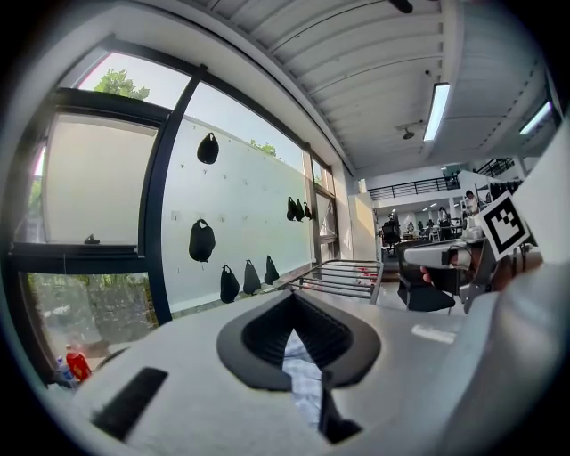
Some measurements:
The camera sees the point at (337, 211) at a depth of 254 centimetres.
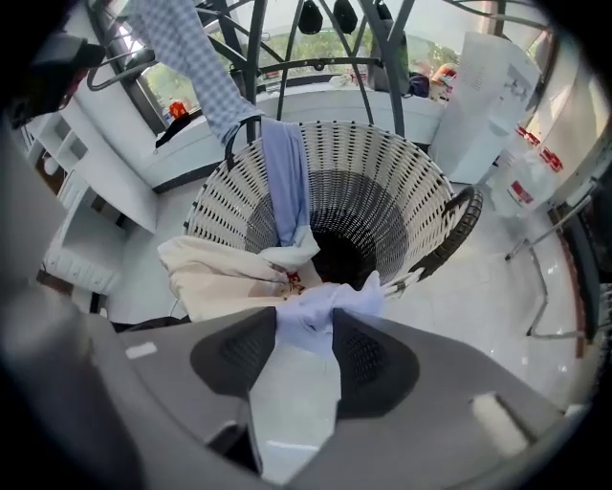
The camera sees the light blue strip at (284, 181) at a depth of 35 centimetres.
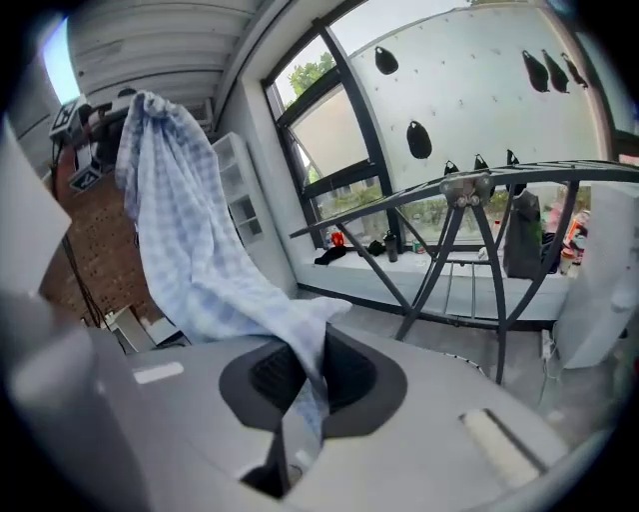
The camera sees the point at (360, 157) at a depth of 109 centimetres.
